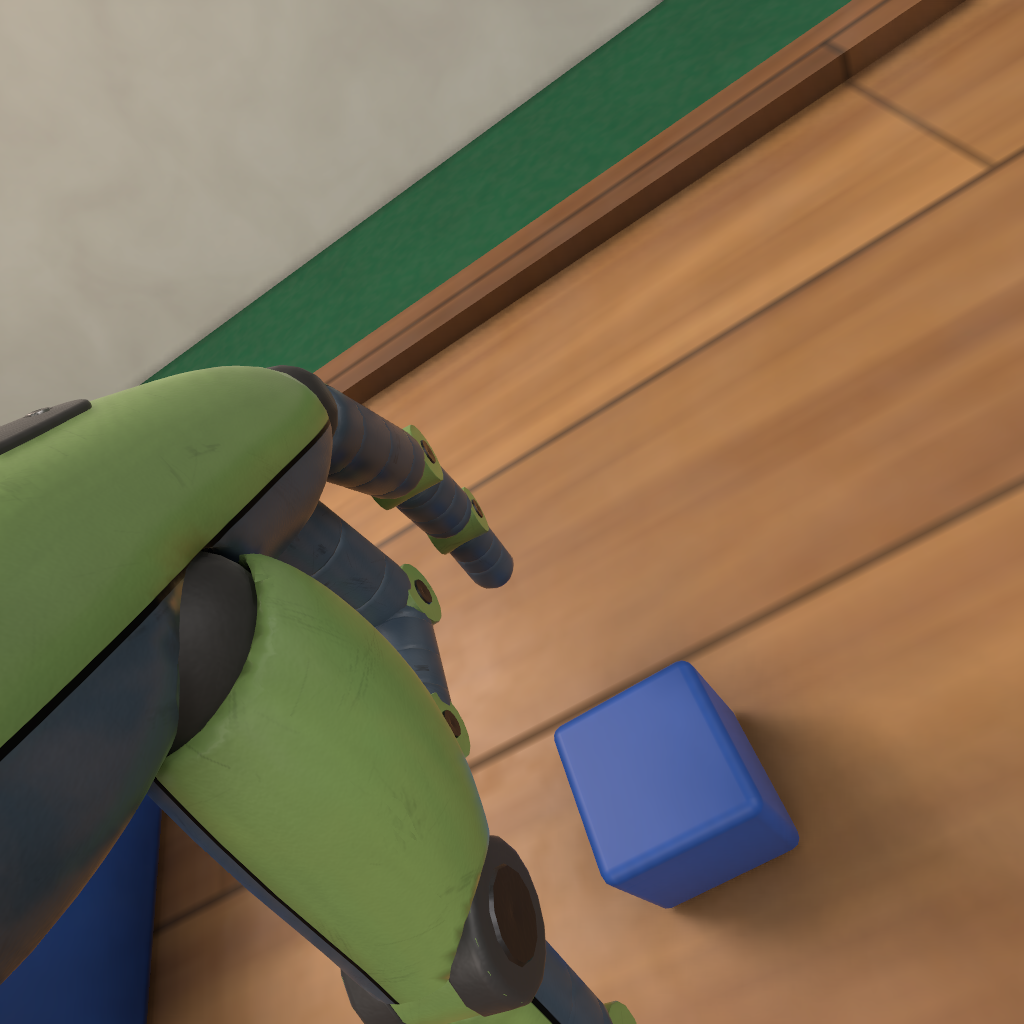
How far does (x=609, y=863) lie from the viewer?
20.9 cm

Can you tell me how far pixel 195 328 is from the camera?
297.1 cm

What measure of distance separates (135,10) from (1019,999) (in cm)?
287.3

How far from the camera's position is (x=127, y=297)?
2.82 metres

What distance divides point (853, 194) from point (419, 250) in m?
2.29

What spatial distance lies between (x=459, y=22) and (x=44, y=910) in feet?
9.50

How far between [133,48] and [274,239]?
69.6 cm

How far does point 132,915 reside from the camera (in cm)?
33.5

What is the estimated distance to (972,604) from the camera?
0.802ft

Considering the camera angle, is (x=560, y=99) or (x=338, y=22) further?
(x=560, y=99)

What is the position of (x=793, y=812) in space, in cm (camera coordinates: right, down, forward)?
(8.9, 9.5, 23.9)

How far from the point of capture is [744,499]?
1.009 feet

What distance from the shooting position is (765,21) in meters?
2.18

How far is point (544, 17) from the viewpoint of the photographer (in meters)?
2.51

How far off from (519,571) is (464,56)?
268.0cm

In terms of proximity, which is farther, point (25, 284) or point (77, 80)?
point (25, 284)

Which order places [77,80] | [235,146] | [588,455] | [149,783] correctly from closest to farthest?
[149,783]
[588,455]
[77,80]
[235,146]

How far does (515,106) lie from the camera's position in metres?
2.68

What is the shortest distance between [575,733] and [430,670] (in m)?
0.09

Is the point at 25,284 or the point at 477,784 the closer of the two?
the point at 477,784

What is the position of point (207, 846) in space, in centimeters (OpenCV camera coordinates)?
(-3.3, 3.6, 8.2)

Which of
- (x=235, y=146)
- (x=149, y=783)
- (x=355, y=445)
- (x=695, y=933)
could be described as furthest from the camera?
(x=235, y=146)

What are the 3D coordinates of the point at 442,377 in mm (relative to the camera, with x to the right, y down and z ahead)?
(-42, -81, 457)
